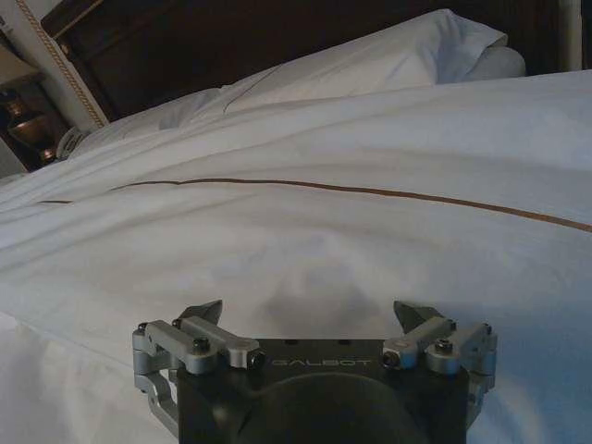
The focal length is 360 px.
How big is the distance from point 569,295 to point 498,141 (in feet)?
0.482

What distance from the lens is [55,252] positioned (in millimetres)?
391

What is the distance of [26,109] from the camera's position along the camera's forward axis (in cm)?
197.7

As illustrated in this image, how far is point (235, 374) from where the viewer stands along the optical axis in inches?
4.48

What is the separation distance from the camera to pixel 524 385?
0.179 meters

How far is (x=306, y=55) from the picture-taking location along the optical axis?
1.028 m

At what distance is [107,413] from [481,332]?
10.57 inches

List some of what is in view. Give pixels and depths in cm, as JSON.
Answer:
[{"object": "duvet", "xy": [324, 222], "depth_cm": 27.0}]

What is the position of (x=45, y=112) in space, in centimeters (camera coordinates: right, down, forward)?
(-143.5, -65.3, 208.3)

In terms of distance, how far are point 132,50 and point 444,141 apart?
157.9 centimetres

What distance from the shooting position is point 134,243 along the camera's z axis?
0.326 meters

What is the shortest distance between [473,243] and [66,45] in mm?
2044

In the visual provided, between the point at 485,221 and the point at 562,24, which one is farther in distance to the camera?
the point at 562,24

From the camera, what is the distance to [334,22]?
1024 mm

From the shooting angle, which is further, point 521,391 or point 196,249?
point 196,249

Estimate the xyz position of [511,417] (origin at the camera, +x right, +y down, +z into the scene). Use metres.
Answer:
(0.106, 0.093, 0.173)

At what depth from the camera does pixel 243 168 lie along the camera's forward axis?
1.193 ft

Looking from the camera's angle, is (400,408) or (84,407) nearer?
(400,408)
